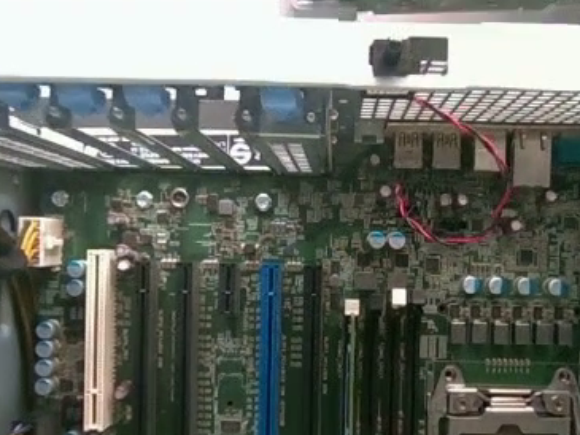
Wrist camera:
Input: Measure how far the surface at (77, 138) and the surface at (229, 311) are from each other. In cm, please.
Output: 11.2 cm
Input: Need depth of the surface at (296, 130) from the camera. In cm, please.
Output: 20.3 cm
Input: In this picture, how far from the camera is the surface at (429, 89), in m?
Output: 0.161 m
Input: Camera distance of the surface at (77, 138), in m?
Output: 0.233 m
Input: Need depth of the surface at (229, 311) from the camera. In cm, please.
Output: 30.3 cm
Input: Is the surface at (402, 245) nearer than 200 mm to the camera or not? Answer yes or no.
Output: no
